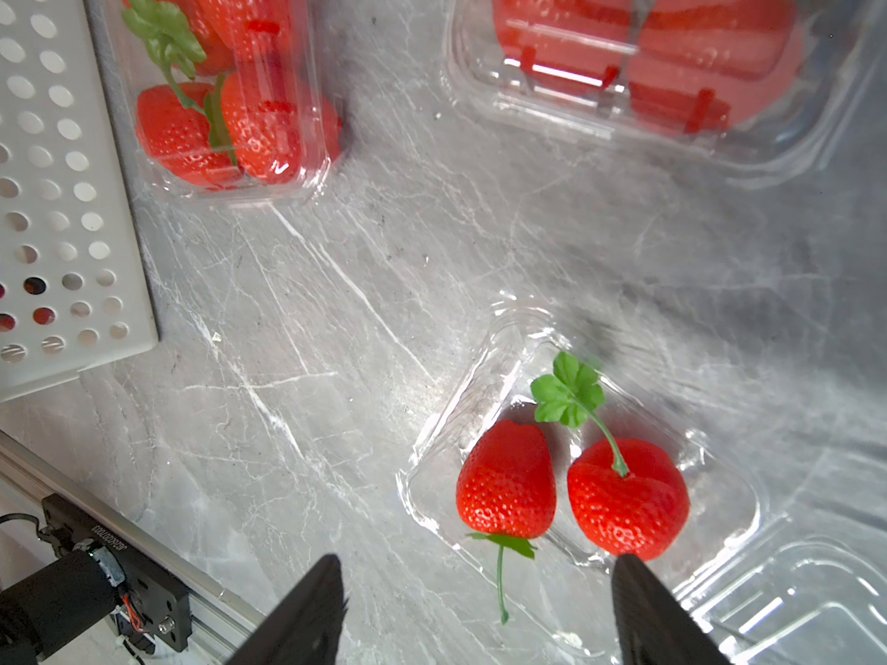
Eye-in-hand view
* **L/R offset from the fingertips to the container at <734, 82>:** right by 5.8 centimeters
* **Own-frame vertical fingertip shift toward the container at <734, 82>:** up
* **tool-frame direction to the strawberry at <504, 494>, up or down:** down
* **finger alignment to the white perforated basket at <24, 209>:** left by 22.7 centimeters, up by 5.7 centimeters
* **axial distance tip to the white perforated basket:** 14.1 centimeters
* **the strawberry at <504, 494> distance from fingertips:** 5.3 centimeters
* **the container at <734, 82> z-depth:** 9.3 centimeters
